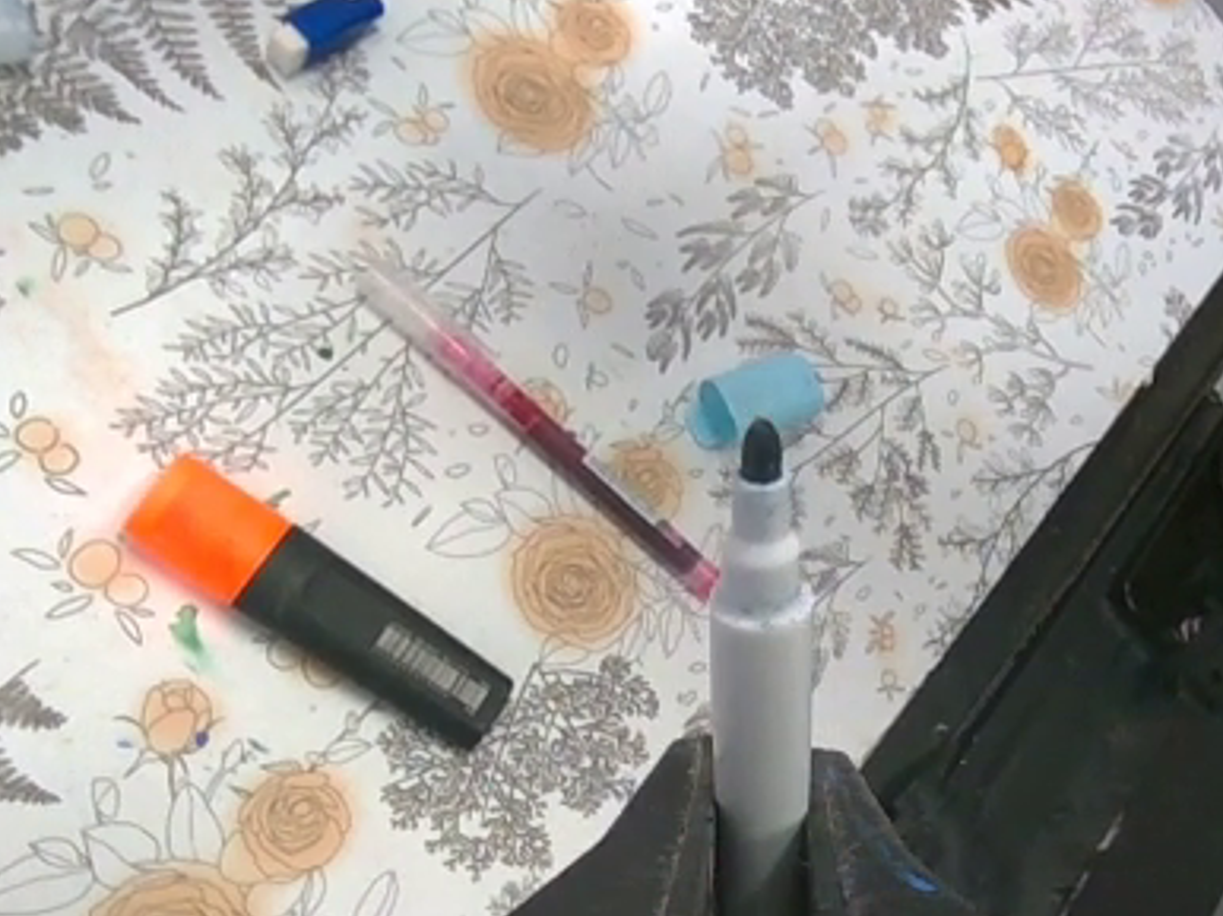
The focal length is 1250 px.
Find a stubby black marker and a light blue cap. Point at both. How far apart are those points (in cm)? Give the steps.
Stubby black marker: at (198, 524), depth ≈ 31.2 cm
Light blue cap: at (781, 391), depth ≈ 40.8 cm
Gap in the image plane ≈ 15.6 cm
Depth gap = 40.8 - 31.2 = 9.6 cm
Total distance = sqrt(gap in the image plane^2 + depth gap^2) = sqrt(15.6^2 + 9.6^2) = 18.3 cm
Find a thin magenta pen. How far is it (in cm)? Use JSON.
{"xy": [394, 296], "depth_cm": 36.0}
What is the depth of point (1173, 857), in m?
0.46
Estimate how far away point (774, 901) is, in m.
0.12
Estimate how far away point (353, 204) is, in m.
0.37
